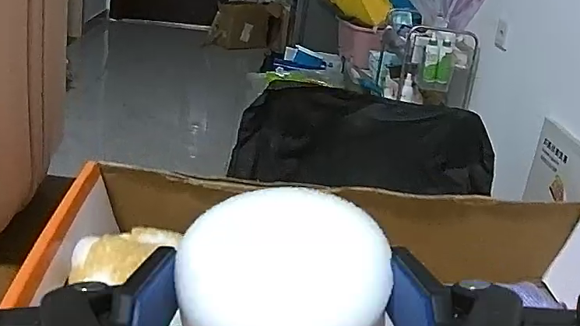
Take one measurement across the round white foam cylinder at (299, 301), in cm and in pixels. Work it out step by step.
Physical size ≈ 4.8 cm
Endpoints: (177, 301), (388, 301)
Size in pixels = 388 - 177 = 211 px
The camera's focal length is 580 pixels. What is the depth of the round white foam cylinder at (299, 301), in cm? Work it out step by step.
Depth = focal length × physical size / size in pixels = 580 × 4.8 / 211 = 13.2 cm
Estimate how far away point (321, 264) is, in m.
0.131
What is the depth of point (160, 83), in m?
3.195
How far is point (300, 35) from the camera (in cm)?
296.2
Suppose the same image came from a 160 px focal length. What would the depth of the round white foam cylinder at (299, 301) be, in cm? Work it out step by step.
Depth = focal length × physical size / size in pixels = 160 × 4.8 / 211 = 3.6 cm
